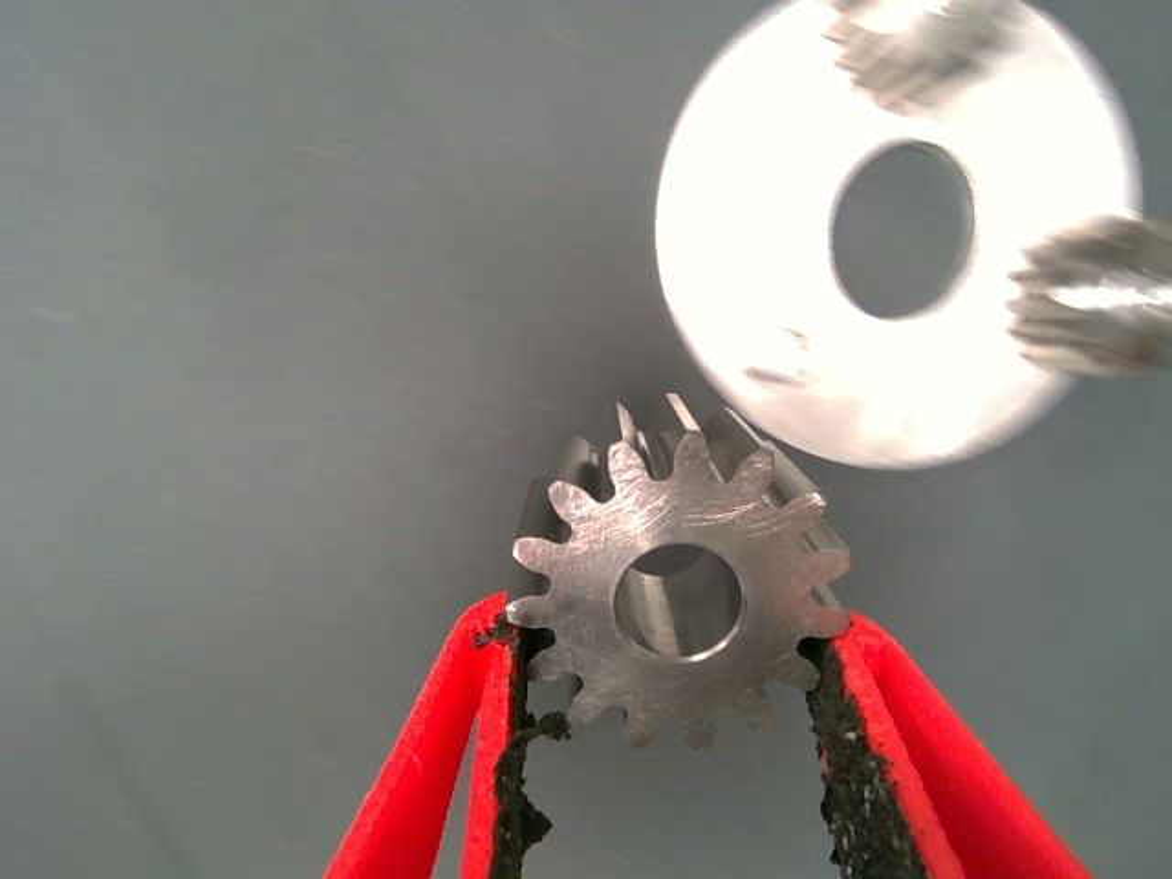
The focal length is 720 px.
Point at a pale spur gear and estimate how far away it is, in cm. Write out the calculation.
Location: (665, 640)
Opposite edges: (572, 675), (797, 470)
Apparent span = √((797 − 572)² + (675 − 470)²) = 304 px
Actual span ≈ 3.6 cm
Depth = focal length × actual span / apparent span = 720 × 3.6 / 304 = 8.5 cm
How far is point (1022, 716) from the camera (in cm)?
25.0
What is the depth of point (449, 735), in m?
0.075
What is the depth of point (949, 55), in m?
0.195
